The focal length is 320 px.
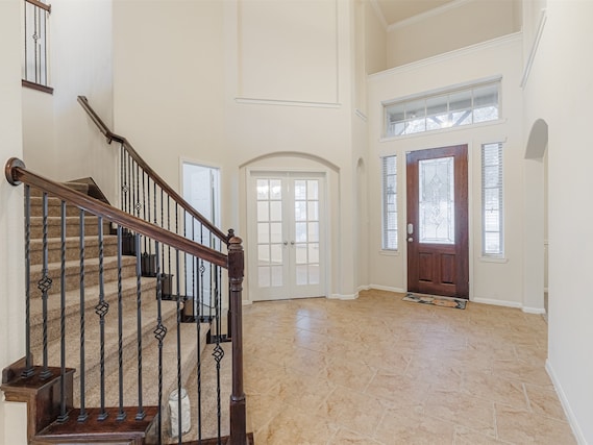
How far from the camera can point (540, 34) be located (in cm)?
288

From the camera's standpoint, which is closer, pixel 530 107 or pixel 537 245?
pixel 530 107

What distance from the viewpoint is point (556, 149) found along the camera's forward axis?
2430 millimetres

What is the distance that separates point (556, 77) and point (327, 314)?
3341mm

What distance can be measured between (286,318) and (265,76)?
11.4 feet

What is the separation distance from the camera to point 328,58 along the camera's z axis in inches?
195

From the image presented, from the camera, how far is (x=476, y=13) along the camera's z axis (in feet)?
18.0

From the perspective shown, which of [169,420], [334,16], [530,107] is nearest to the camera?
[169,420]

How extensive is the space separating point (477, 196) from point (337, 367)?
342cm

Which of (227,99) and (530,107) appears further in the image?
(227,99)

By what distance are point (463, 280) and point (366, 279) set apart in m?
1.50

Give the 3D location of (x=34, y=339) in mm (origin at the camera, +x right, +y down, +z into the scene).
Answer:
(-1404, 626, 1703)

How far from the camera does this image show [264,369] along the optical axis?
2.75 metres

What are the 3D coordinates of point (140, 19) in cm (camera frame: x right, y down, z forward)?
(-177, -230, 360)

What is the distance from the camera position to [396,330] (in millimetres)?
3623

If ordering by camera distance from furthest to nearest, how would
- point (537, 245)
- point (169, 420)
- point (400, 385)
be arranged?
1. point (537, 245)
2. point (400, 385)
3. point (169, 420)

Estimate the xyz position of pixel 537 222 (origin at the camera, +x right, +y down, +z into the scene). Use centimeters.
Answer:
(310, 0, 415)

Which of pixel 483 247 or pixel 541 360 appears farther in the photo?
pixel 483 247

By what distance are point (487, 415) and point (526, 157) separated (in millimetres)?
3369

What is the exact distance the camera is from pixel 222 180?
178 inches

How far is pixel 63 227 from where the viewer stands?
1497 millimetres

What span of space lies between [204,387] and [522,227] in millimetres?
4437

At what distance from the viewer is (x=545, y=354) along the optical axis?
298 centimetres
